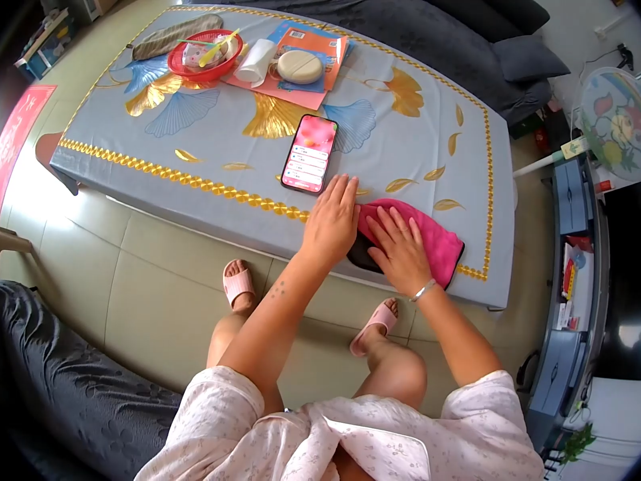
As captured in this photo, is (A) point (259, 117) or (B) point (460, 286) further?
(B) point (460, 286)

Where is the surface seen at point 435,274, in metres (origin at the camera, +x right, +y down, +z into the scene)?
(0.232, 0.070, 0.462)

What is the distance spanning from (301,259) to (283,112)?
309 mm

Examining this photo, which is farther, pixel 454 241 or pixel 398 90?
pixel 398 90

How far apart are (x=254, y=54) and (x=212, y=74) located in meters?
0.099

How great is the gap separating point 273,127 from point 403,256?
13.64 inches

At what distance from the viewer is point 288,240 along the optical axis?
426 mm

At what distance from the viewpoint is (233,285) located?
768mm

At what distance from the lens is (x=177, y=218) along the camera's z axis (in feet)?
1.304

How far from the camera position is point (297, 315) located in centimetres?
32.4

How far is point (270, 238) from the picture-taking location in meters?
0.420

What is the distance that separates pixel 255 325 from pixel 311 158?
30.0 cm

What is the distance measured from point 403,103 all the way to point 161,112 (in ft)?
1.851

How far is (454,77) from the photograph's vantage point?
88.1cm

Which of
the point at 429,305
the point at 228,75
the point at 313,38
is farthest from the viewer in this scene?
the point at 313,38

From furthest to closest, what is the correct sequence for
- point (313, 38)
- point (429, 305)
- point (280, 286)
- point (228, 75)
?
point (313, 38), point (228, 75), point (429, 305), point (280, 286)

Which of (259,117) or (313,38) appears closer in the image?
(259,117)

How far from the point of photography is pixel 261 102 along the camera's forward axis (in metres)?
0.442

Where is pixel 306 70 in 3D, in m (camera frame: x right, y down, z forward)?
(-0.033, -0.360, 0.434)

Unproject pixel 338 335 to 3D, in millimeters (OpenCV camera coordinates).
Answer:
(65, 353, 872)

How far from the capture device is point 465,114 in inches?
22.55

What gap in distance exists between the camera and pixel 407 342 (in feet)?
3.085

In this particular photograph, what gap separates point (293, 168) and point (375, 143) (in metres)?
0.188
